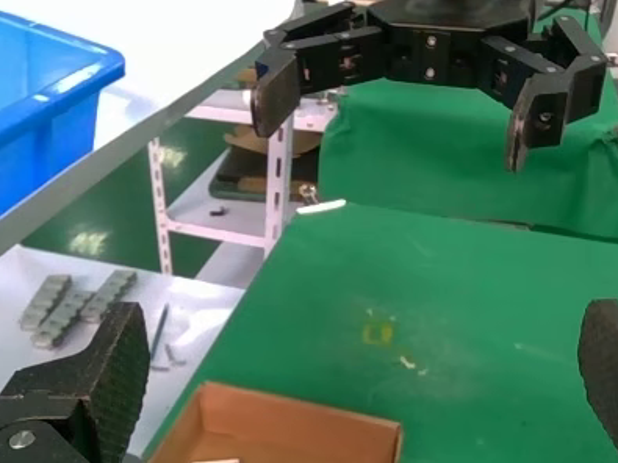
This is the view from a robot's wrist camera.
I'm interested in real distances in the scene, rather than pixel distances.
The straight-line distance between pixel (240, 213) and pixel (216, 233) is 126 mm.
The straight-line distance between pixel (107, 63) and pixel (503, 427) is 469 mm.
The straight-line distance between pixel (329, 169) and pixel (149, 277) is 608 mm.
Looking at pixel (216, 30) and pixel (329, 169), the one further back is pixel (329, 169).
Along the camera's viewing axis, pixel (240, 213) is 1887 mm out.
